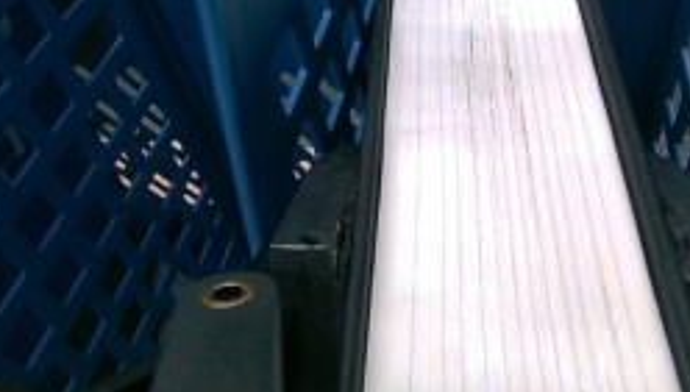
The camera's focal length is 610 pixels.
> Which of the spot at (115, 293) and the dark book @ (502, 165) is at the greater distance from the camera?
the spot at (115, 293)
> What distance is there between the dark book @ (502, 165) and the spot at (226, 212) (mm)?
194 mm
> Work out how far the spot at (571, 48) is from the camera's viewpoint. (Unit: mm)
95 mm
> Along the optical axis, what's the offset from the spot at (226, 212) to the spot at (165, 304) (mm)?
-37 mm
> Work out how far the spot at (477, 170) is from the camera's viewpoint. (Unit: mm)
85 mm
